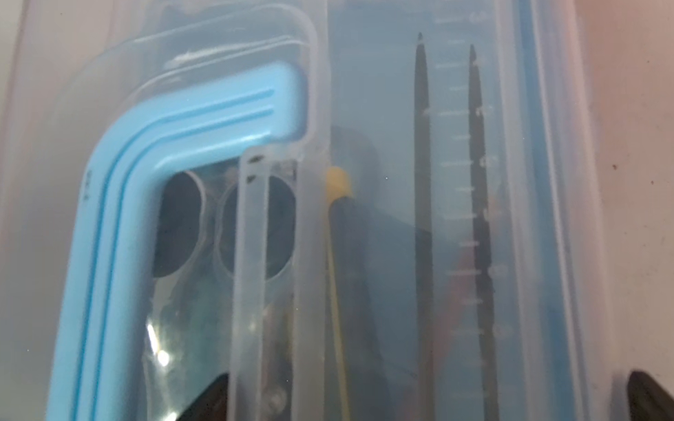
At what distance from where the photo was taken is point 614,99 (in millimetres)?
194

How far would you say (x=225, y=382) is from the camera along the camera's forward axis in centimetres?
10.2

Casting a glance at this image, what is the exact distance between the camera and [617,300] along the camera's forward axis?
188 mm

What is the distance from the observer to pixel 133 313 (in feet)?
0.397

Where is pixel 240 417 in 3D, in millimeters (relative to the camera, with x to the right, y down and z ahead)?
(-20, 44, 122)

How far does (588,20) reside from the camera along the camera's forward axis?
201 millimetres

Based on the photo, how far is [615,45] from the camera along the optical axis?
196 mm

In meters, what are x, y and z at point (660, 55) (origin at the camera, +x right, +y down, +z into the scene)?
(0.155, -0.068, 0.190)

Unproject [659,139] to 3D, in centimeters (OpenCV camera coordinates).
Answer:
(14.8, -2.9, 18.7)

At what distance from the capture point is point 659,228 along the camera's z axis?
18.4cm

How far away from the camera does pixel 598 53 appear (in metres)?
0.198

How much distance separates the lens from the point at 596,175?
0.194m
